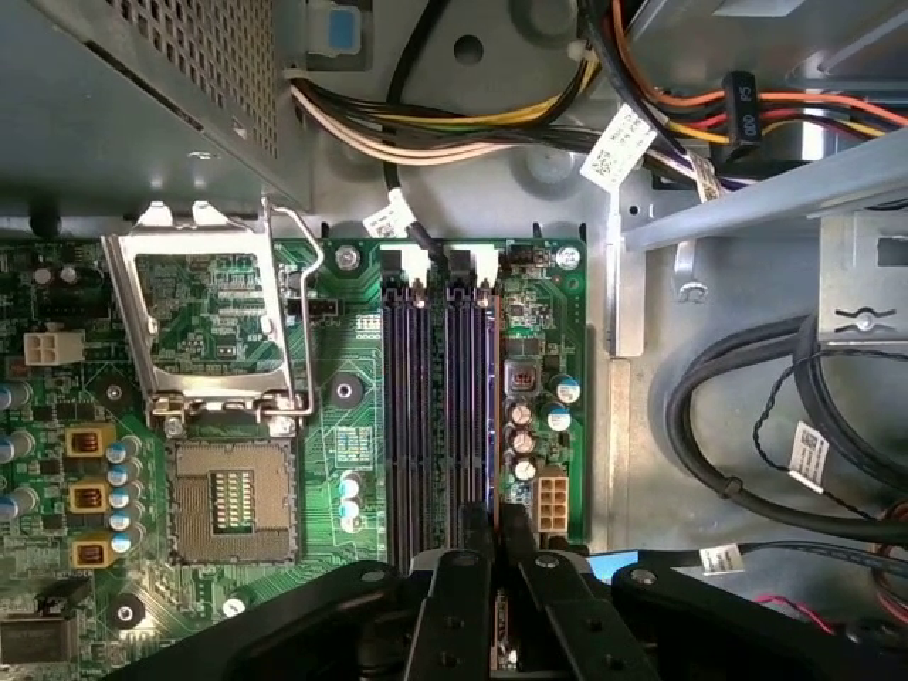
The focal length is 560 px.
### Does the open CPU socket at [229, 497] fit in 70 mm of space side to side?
Yes

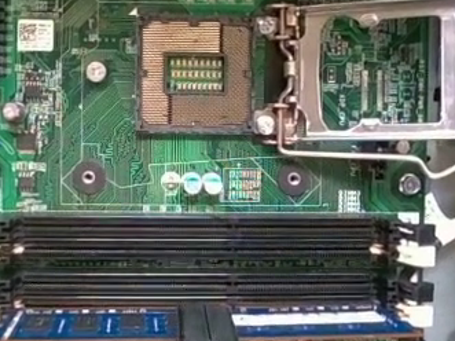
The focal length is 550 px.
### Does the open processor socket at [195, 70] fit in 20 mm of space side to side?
No

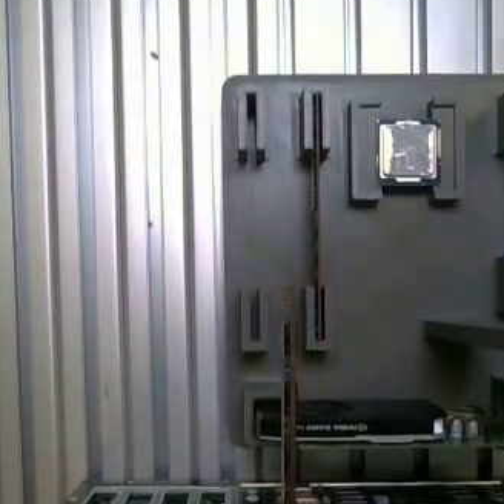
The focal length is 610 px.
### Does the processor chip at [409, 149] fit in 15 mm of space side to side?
No

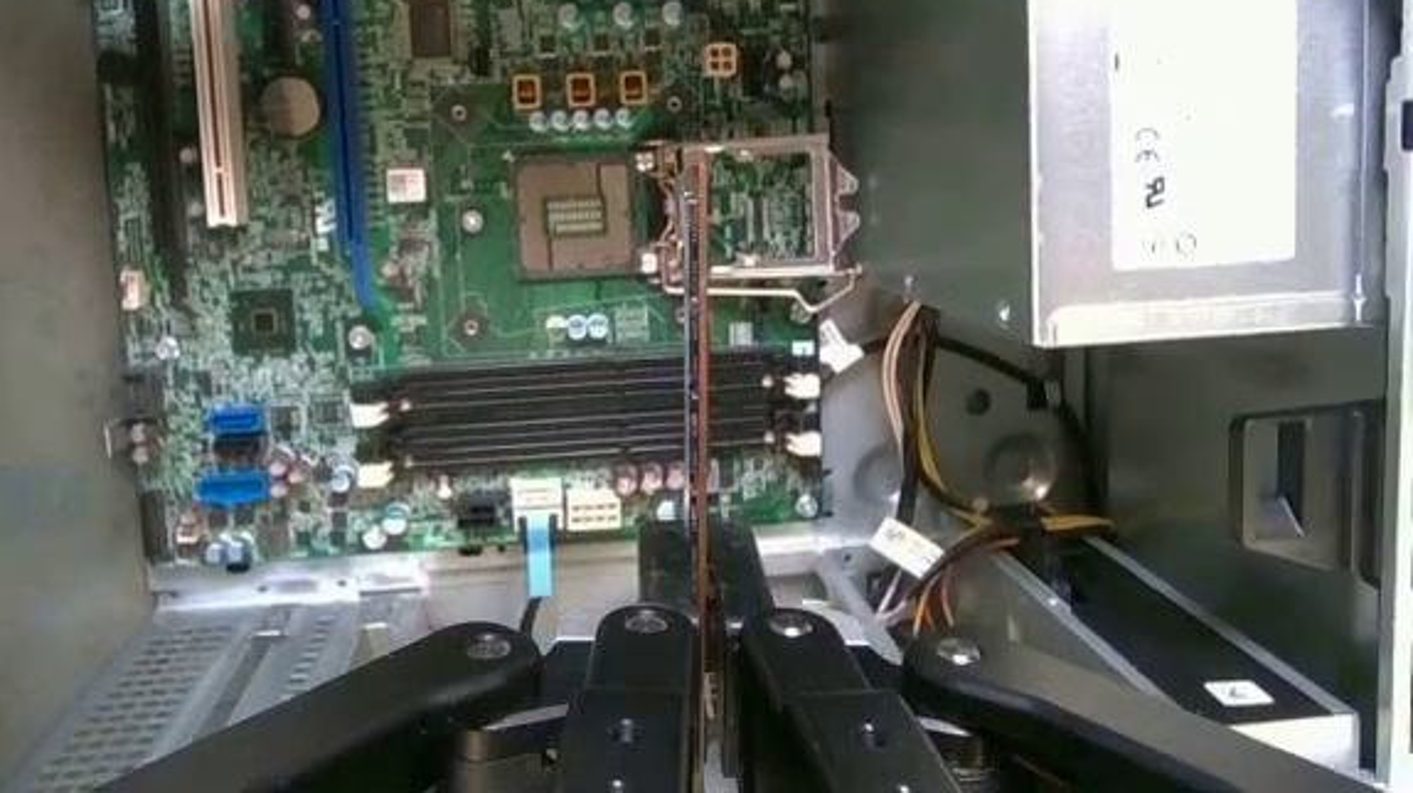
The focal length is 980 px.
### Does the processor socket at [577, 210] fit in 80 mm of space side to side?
Yes

